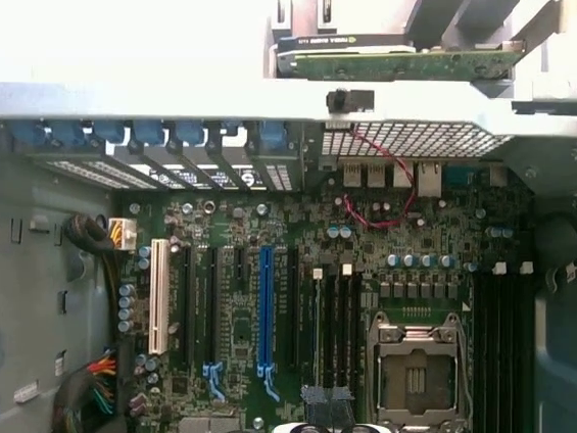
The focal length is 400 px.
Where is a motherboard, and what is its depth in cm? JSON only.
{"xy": [260, 296], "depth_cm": 30.7}
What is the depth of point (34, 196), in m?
0.228
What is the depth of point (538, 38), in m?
0.237
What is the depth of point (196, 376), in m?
0.313
